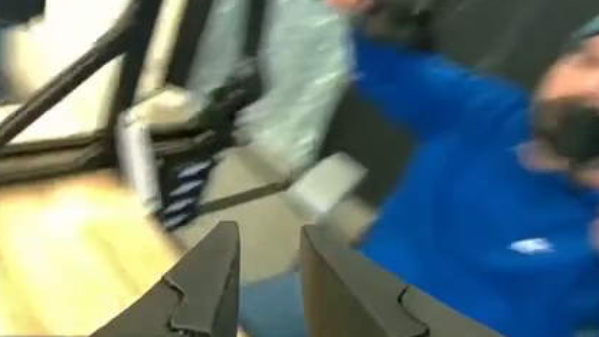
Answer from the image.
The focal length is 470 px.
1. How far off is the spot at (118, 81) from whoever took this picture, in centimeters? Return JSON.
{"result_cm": 63.1}
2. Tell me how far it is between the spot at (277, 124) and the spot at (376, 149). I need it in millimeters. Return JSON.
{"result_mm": 586}
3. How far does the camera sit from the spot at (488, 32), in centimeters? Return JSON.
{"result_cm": 193.9}
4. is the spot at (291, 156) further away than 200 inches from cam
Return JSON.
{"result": false}
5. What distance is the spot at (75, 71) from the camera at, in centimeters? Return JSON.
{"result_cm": 58.8}
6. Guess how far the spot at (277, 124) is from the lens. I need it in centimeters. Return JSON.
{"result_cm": 262.3}
